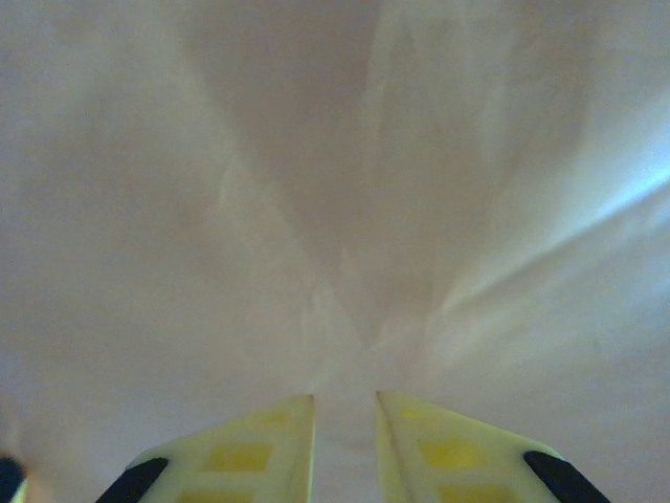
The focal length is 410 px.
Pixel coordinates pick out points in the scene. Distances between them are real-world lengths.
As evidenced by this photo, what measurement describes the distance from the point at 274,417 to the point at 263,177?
58 millimetres

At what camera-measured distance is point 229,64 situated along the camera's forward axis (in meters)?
0.094

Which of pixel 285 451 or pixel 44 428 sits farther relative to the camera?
pixel 44 428

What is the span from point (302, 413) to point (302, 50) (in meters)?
0.077

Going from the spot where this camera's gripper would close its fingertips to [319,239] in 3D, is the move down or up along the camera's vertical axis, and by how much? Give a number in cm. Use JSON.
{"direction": "up", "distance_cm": 4.0}

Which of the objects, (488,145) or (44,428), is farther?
(44,428)

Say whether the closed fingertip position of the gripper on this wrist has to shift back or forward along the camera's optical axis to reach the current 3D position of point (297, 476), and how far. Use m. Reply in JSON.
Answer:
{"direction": "back", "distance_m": 0.024}

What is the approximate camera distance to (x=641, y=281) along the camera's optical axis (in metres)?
0.095

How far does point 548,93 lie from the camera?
0.272ft

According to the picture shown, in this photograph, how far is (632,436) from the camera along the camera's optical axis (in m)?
0.114

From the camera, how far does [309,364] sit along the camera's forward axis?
0.129 m

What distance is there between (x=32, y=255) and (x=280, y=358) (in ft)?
0.294

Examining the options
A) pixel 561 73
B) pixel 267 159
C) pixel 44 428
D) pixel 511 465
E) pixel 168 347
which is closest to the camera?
pixel 511 465

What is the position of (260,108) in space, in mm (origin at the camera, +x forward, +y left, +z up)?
(97, 19, 34)

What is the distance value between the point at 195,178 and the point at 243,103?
25 millimetres

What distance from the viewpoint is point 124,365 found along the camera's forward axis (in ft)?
0.488

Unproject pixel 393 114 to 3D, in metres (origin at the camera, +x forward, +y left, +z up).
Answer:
(0.091, -0.012, 0.031)

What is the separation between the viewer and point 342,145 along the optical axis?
97 mm

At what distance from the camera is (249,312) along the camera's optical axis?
12.5 centimetres

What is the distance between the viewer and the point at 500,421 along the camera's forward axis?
0.122 m

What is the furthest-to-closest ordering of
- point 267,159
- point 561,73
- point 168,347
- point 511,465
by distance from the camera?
point 168,347, point 267,159, point 561,73, point 511,465

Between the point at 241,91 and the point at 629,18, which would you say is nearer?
the point at 629,18

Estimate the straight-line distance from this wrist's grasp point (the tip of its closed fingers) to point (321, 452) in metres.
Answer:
0.064

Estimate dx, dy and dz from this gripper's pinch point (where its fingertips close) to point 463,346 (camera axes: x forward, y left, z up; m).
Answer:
(0.021, -0.033, 0.010)

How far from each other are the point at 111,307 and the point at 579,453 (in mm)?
155

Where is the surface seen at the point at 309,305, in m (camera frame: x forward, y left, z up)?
(0.119, 0.008, -0.015)

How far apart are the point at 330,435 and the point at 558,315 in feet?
0.277
